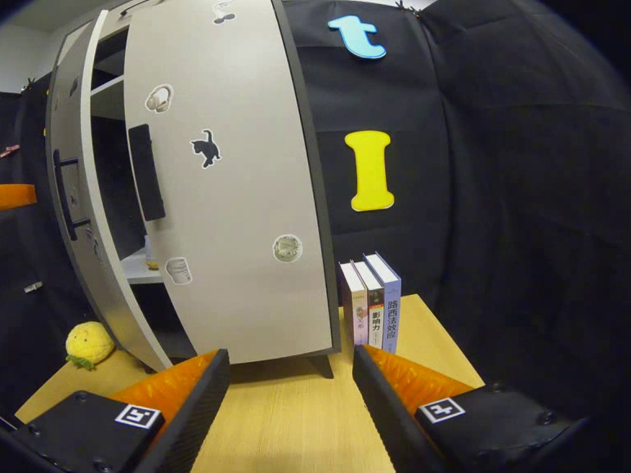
The distance between the camera and point (463, 78) comes out to 25 inches.
The distance between the camera and the shelf near (137, 267) comes out to 18 inches.
The distance between the camera and the yellow plush toy near (89, 343) comes out to 19 inches.
The distance between the camera and point (164, 91) comes out to 11 inches.
The distance between the camera and point (272, 341) comes out to 17 inches.
The distance between the camera and point (176, 119) comes out to 11 inches.
The distance between the camera and point (241, 238) comes out to 14 inches.
